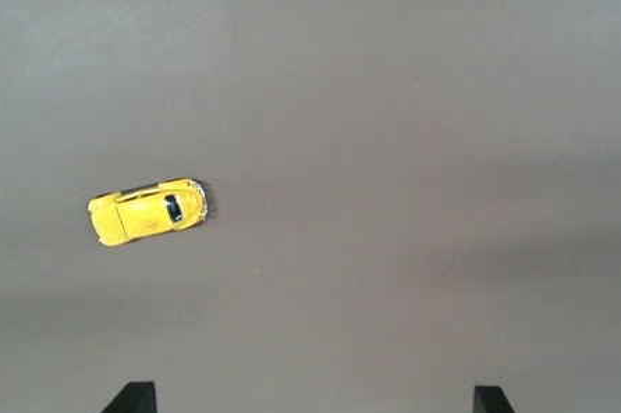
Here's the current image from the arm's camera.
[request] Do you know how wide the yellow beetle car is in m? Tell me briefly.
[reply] roughly 0.04 m
